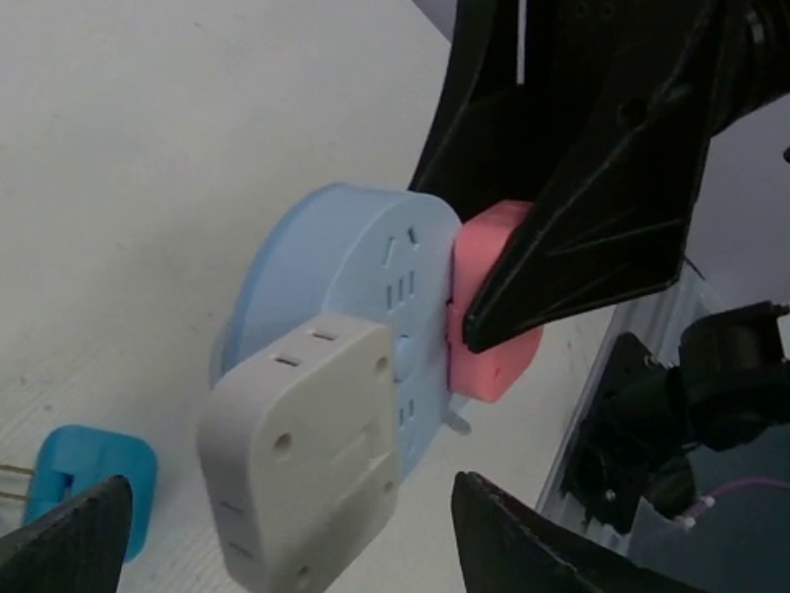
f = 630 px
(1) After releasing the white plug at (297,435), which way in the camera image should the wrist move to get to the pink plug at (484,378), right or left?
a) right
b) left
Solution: a) right
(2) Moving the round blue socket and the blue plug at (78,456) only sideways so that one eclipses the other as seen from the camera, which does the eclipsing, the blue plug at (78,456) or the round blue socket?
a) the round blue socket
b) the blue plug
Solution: a) the round blue socket
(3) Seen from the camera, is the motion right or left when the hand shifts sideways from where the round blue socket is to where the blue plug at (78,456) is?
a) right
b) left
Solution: b) left
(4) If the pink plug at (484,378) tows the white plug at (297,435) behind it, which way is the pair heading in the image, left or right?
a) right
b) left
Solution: a) right
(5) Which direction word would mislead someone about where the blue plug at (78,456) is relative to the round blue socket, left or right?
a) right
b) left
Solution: a) right
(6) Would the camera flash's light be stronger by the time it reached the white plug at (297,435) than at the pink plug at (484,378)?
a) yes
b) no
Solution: a) yes
